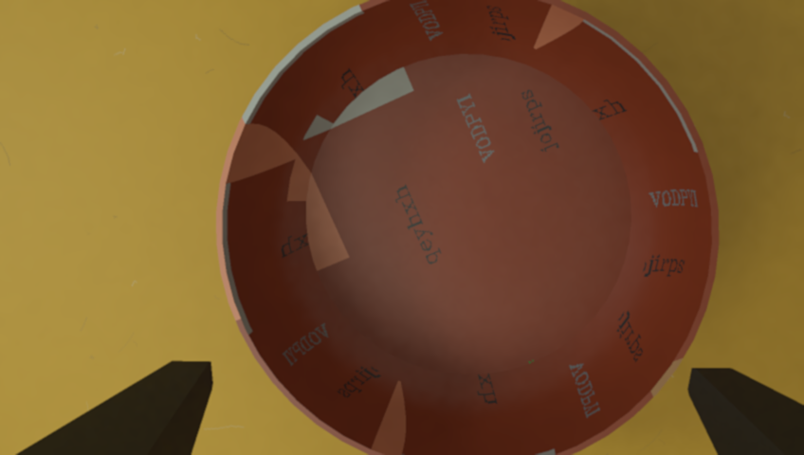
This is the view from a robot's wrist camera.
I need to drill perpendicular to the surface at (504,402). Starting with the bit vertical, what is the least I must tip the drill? 57 deg
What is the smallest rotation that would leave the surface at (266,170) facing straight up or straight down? 68 deg
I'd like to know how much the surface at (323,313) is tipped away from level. 49 deg
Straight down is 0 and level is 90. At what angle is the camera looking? 13 deg
